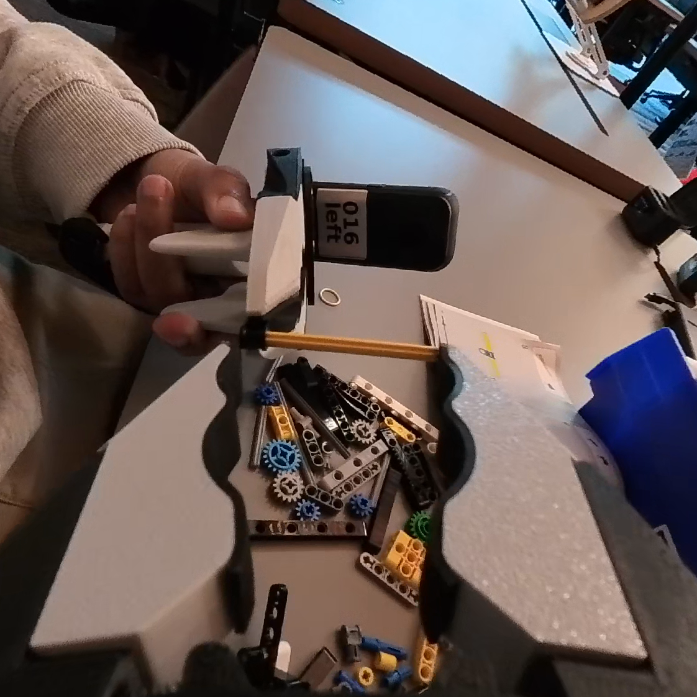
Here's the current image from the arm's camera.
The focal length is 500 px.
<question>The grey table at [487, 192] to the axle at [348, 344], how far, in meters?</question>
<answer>0.537</answer>
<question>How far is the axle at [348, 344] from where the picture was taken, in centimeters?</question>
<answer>15.0</answer>
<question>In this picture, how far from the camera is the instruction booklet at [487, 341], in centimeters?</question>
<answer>42.4</answer>
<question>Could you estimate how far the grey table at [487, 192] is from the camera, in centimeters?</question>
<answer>62.6</answer>
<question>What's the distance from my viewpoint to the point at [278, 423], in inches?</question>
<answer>10.9</answer>
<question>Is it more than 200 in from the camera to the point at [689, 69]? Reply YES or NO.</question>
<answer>NO.</answer>
